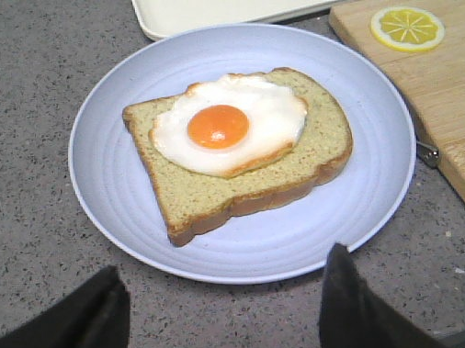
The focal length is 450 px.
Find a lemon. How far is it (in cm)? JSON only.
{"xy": [404, 28], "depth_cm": 36.9}
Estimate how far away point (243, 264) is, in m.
0.269
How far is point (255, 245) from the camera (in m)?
0.280
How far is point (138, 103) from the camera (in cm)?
32.8
